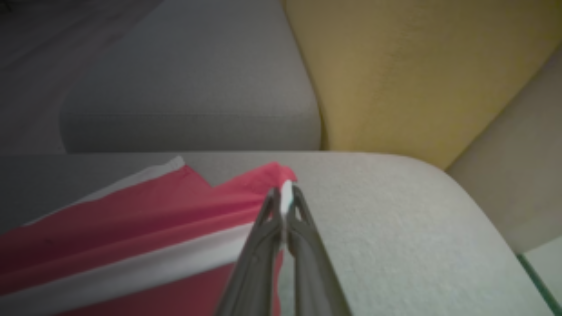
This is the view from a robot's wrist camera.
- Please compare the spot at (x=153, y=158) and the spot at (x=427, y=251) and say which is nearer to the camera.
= spot at (x=427, y=251)
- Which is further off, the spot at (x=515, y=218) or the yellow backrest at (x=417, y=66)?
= spot at (x=515, y=218)
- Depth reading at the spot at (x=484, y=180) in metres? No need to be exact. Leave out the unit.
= 0.46
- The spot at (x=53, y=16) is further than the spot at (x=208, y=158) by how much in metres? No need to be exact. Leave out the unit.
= 1.34
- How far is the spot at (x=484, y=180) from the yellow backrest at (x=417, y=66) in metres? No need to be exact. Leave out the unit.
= 0.33
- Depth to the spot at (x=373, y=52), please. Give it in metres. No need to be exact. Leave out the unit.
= 0.35
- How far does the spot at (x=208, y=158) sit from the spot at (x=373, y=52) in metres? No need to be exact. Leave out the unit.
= 0.31
